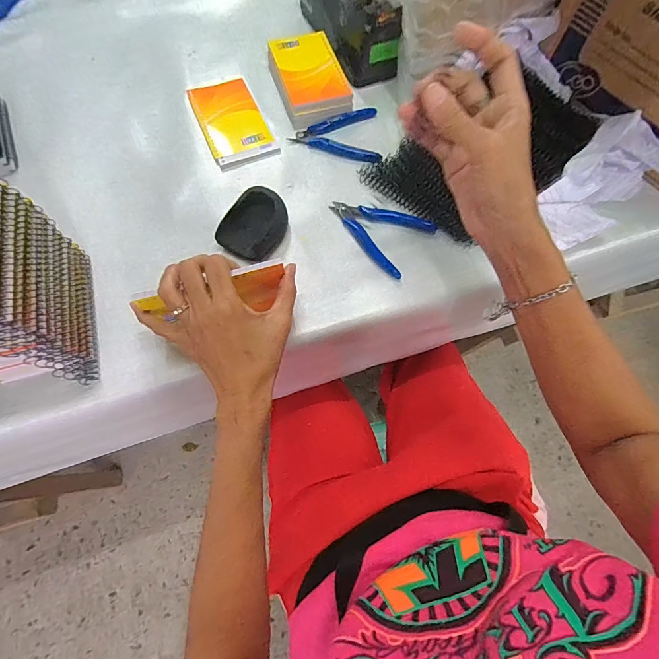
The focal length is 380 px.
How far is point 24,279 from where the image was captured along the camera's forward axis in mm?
310

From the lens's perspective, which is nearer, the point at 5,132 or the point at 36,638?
the point at 5,132

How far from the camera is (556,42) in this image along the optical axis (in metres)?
0.477

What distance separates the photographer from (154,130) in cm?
48.2

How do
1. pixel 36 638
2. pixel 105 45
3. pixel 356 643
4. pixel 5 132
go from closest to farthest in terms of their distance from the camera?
pixel 356 643 < pixel 5 132 < pixel 105 45 < pixel 36 638

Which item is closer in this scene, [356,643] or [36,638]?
[356,643]

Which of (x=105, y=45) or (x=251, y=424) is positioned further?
(x=105, y=45)

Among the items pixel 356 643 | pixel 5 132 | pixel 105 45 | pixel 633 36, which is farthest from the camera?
pixel 105 45

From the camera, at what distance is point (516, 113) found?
0.273 m

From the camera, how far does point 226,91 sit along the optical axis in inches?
19.97

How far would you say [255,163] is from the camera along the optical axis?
18.73 inches

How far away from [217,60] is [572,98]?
480mm

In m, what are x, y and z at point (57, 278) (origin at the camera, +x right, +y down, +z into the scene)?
(-0.250, -0.046, 0.351)

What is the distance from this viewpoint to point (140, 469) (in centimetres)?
104.3

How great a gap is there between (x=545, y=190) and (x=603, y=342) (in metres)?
0.229

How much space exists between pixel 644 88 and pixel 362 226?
35.3 cm

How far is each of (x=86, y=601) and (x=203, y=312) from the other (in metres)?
1.043

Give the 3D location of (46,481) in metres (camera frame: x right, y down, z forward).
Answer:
(-0.686, 0.369, 0.924)

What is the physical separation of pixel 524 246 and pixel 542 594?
23.5 centimetres

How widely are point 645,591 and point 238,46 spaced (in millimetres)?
722

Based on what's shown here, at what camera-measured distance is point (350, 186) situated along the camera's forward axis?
18.38 inches

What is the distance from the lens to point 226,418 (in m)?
0.329

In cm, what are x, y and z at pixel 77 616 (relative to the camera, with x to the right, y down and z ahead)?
(-61.0, 69.4, 92.3)
